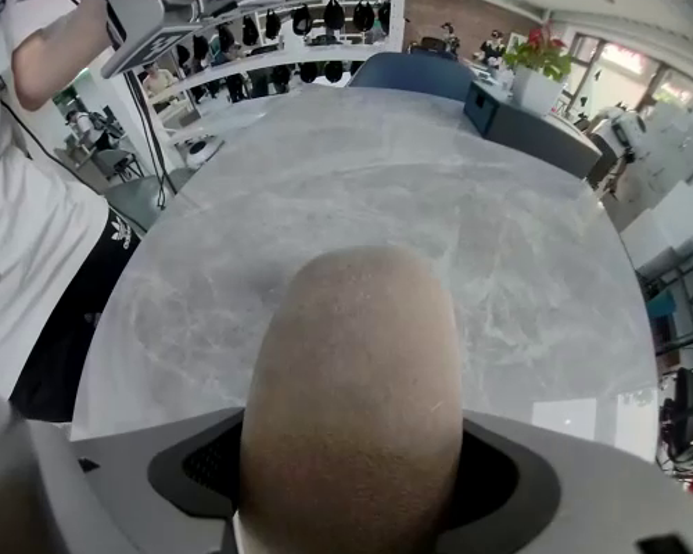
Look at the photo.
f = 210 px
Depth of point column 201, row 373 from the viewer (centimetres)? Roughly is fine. It's about 13 centimetres away.
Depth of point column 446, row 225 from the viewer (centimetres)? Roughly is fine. Roughly 19 centimetres.
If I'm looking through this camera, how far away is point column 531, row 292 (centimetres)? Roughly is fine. Depth: 15 centimetres.
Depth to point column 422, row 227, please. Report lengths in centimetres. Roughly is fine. Approximately 19 centimetres.
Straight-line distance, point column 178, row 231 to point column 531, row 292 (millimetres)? About 370 millimetres apart.
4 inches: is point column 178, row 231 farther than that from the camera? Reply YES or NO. YES
